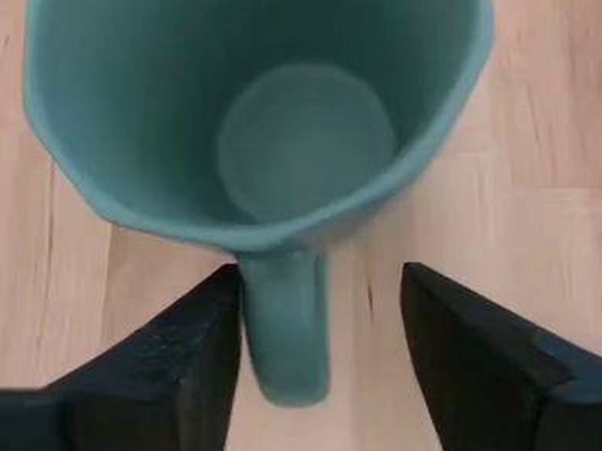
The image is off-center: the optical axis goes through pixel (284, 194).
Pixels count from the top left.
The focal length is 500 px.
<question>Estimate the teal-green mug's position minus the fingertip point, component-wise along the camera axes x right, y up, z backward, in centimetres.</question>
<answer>(-1.7, 6.9, -5.6)</answer>
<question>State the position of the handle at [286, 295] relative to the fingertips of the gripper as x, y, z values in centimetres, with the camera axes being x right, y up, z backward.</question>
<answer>(-1.0, 0.0, 1.5)</answer>
